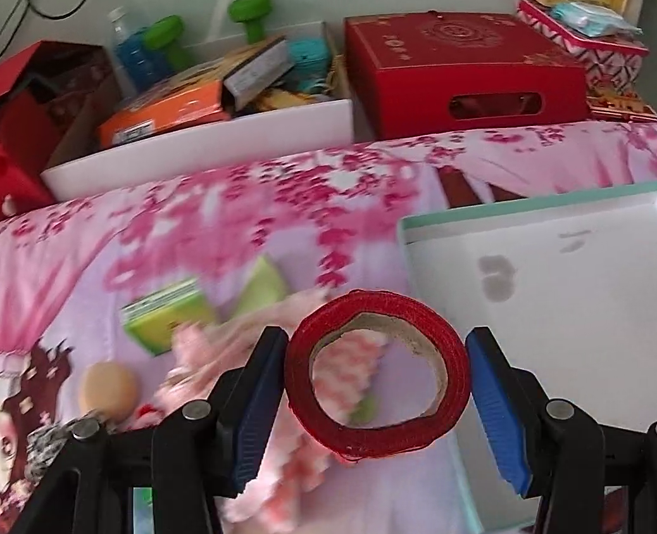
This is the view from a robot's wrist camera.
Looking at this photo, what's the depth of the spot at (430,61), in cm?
43.6 centimeters.
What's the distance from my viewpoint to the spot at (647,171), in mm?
326 millimeters.
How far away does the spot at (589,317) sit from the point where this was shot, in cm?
24.8 centimeters.
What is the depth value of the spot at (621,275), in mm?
262 millimeters.
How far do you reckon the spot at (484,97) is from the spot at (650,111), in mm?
378 millimeters.
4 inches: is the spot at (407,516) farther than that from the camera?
Yes.
